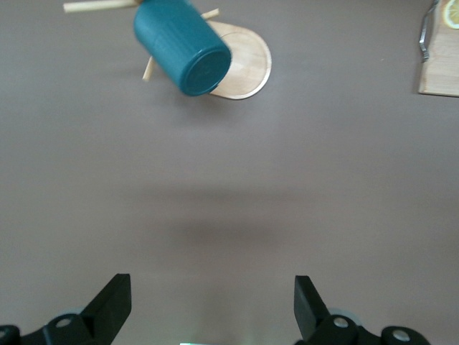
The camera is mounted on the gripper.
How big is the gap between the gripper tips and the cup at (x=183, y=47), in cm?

24.4 cm

